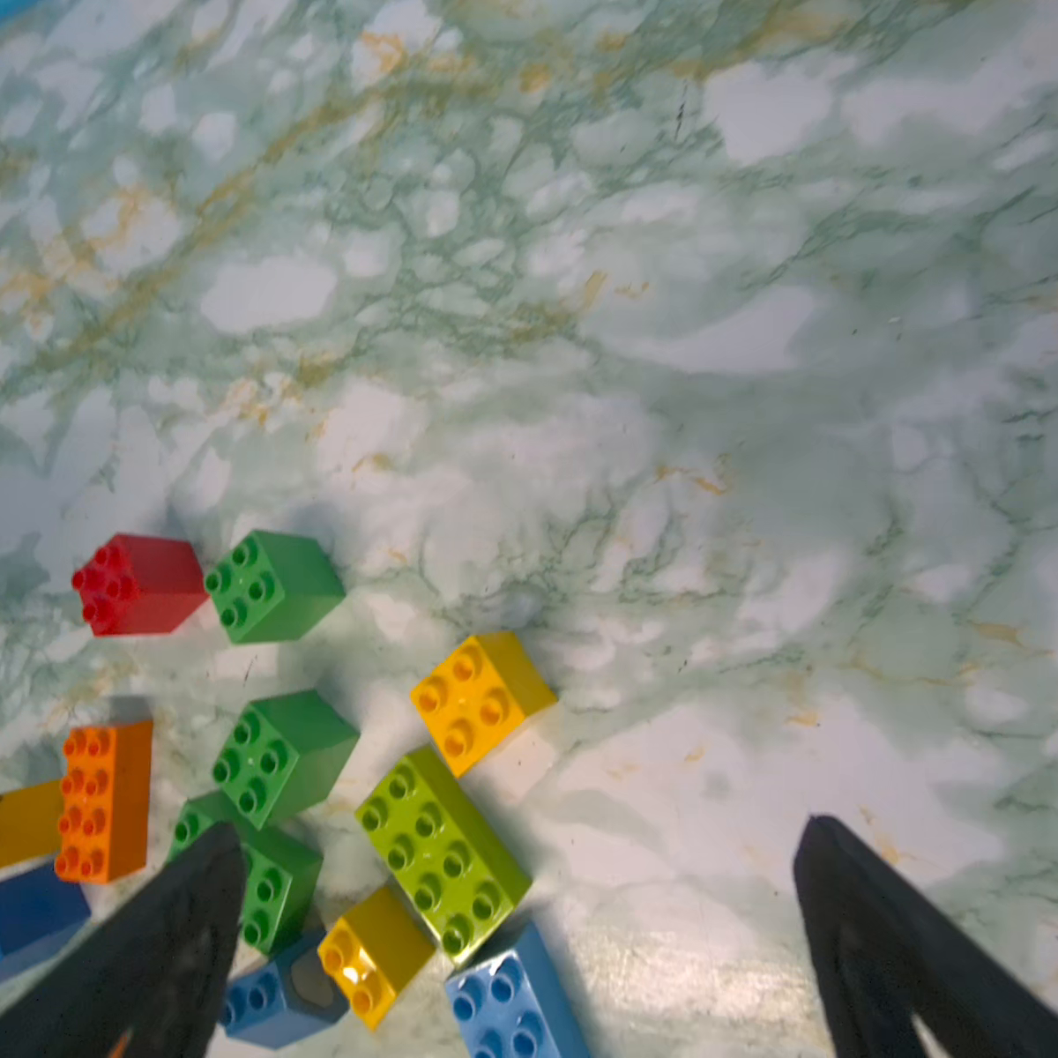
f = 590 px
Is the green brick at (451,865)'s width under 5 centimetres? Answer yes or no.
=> yes
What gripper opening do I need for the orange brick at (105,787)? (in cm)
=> A grasp on the orange brick at (105,787) requires a jaw opening of about 3.9 centimetres.
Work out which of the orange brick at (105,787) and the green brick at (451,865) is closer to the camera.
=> Comparing the orange brick at (105,787) and the green brick at (451,865), the smaller distance from the camera belongs to the green brick.
